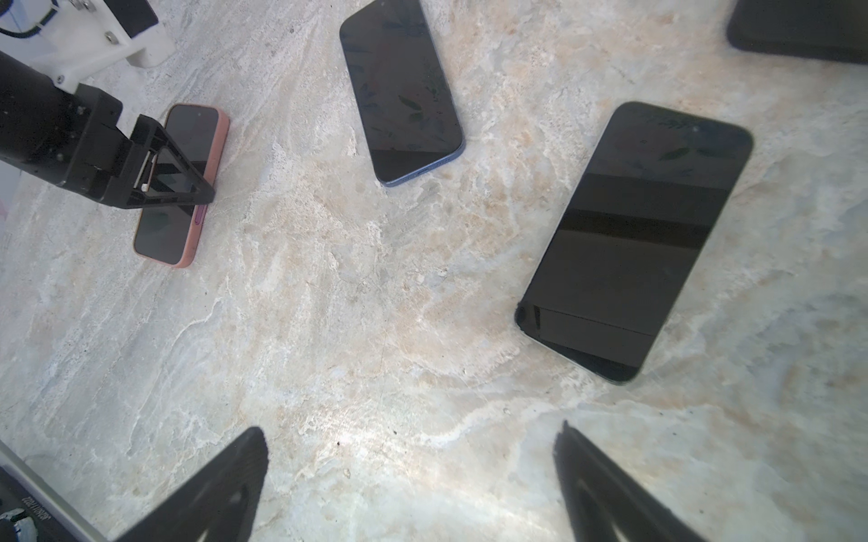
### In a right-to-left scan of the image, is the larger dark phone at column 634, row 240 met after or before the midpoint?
before

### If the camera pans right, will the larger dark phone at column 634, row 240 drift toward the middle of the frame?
yes

